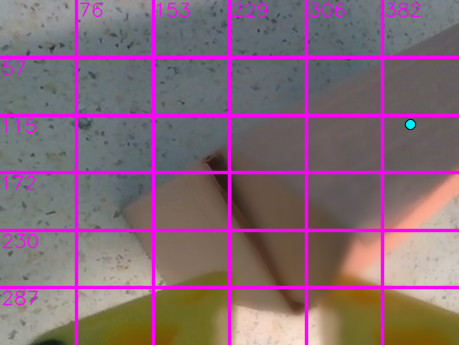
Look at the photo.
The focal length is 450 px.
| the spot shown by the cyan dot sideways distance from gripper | right 31 millimeters |
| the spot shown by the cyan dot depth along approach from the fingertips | 27 millimeters |
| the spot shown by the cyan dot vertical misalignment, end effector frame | up 26 millimeters |
